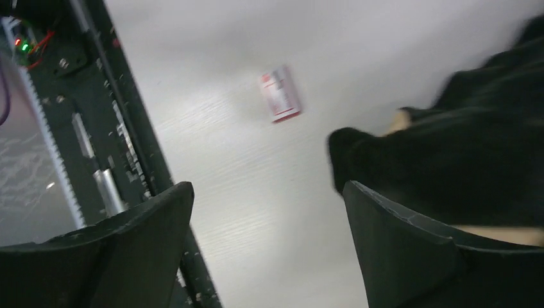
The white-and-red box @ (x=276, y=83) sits 0.27 meters from the gripper's fingertips.
